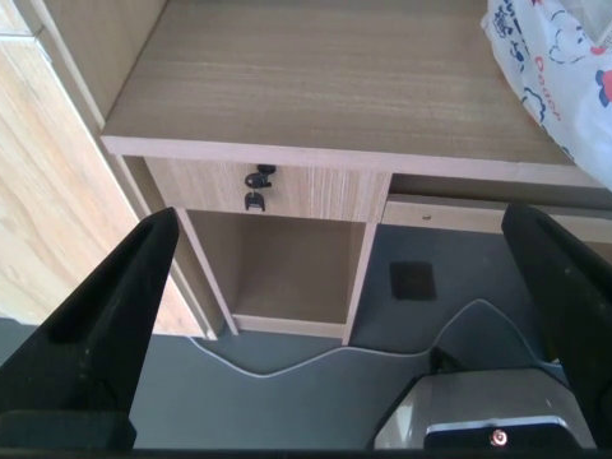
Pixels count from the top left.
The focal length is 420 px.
(1) Give me the depth of the point at (258, 434). No need to be exact.
Solution: Its depth is about 881 millimetres.
(2) Give me the depth of the point at (13, 372). No need to be exact.
Solution: Its depth is about 74 millimetres.
(3) Give me the depth of the point at (162, 131). No need to be exact.
Solution: Its depth is about 427 millimetres.
(4) Give me the depth of the point at (361, 131). No need to be exact.
Solution: Its depth is about 429 millimetres.
(5) Give me the depth of the point at (228, 372). No need to be exact.
Solution: Its depth is about 946 millimetres.
(6) Give me the depth of the point at (240, 399). No need to be exact.
Solution: Its depth is about 916 millimetres.
(7) the depth at the point at (214, 27)? No need to be exact.
Solution: Close to 531 millimetres.
